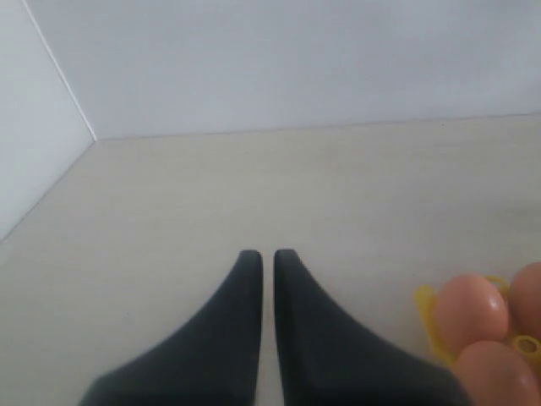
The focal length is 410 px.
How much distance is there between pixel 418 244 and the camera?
1.135 feet

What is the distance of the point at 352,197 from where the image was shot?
16.10 inches

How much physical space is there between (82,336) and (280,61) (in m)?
0.359

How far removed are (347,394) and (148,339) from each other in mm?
281

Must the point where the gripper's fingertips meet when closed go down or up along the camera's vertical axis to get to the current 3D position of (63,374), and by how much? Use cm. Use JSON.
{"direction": "down", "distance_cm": 9.8}

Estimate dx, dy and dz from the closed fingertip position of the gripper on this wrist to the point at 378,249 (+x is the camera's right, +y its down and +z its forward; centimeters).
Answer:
(8.9, 2.3, 22.8)

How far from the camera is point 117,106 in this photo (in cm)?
57.9

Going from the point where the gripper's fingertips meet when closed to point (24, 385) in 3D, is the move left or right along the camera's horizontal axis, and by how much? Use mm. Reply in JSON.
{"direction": "left", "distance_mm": 169}

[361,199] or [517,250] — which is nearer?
[517,250]

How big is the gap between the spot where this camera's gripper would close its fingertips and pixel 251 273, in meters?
0.025

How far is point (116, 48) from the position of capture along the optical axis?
0.528 meters

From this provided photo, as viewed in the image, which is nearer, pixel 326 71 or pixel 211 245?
pixel 211 245

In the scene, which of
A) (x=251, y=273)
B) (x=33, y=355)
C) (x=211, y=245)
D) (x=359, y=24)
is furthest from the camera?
(x=359, y=24)

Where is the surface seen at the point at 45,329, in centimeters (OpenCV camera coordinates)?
(-17.3, 11.2, 32.5)

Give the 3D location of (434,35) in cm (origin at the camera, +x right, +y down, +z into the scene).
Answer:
(18.3, -16.4, 46.3)

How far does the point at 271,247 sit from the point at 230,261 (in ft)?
0.127

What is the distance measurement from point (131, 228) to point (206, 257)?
0.329 feet

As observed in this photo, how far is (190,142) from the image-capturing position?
0.557m

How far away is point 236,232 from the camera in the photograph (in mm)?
389

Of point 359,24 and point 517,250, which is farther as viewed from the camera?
point 359,24

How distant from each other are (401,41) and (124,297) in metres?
0.389

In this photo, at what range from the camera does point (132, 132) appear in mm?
601

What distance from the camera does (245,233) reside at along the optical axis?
0.386 m

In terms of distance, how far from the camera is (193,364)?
6.0cm

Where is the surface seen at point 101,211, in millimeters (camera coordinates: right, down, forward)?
(-182, 29, 454)

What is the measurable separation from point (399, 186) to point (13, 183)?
430 millimetres

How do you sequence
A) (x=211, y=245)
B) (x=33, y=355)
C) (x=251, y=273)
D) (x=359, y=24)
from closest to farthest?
(x=251, y=273), (x=33, y=355), (x=211, y=245), (x=359, y=24)
